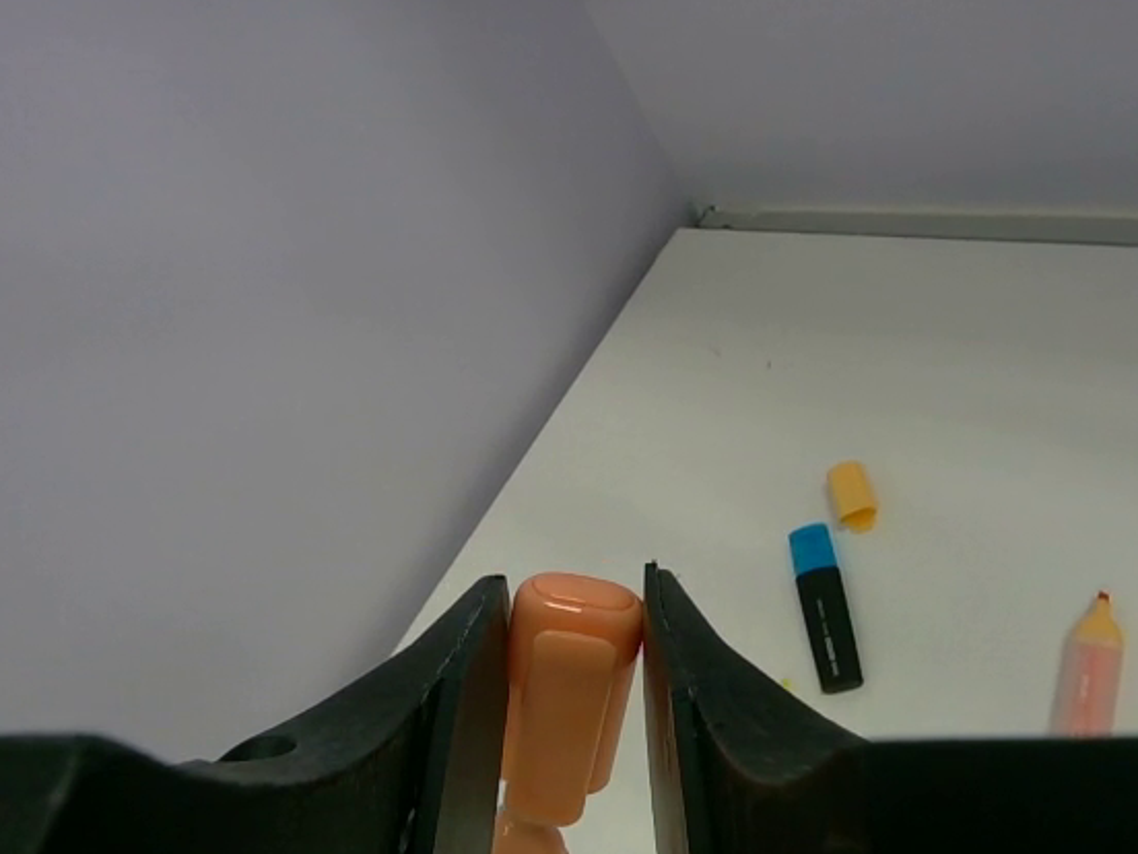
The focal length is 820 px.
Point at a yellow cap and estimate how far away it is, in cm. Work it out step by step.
Position in the image: (846, 479)
Edge pixels: (843, 462), (862, 530)
Apparent span = √((862 − 843)² + (530 − 462)²) = 71 px
True span ≈ 4.4 cm
Distance = focal length × true span / apparent span = 820 × 4.4 / 71 = 50.8 cm
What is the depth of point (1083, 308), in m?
0.509
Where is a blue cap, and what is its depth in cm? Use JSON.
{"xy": [811, 543], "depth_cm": 50.0}
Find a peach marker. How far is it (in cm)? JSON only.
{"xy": [1093, 650], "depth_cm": 39.1}
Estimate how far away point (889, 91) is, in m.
0.570
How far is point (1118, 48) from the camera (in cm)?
46.2
